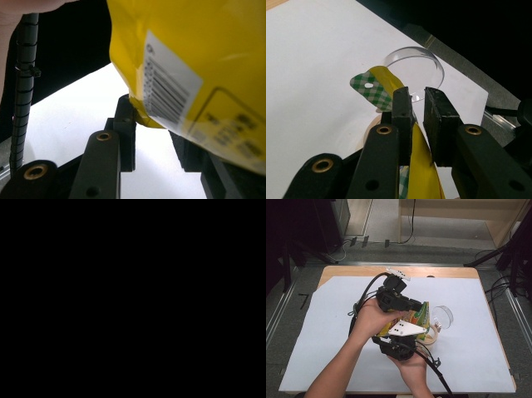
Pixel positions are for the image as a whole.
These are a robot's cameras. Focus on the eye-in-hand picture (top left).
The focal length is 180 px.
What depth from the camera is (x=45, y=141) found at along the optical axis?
300mm

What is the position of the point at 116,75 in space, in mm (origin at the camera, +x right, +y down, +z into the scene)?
(-34, -51, 388)

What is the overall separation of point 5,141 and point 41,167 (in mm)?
1350

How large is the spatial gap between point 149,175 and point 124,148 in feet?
0.51

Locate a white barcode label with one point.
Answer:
(170, 89)

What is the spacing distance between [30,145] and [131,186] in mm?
191

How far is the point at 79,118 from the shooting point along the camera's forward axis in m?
0.32

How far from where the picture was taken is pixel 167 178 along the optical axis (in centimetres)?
21.2

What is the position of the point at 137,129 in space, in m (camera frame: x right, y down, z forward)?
(0.007, 0.046, 0.273)

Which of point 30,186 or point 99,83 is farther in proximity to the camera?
point 99,83

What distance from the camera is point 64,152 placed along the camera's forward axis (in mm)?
275

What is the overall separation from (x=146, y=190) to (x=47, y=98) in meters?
0.28

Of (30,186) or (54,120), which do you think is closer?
(30,186)

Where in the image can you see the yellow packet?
(229, 74)

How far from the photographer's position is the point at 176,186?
8.01 inches

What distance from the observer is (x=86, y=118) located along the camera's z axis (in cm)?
31.7

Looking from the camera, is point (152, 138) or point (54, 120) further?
point (54, 120)

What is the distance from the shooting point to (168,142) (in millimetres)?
247

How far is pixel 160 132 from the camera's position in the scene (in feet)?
0.85
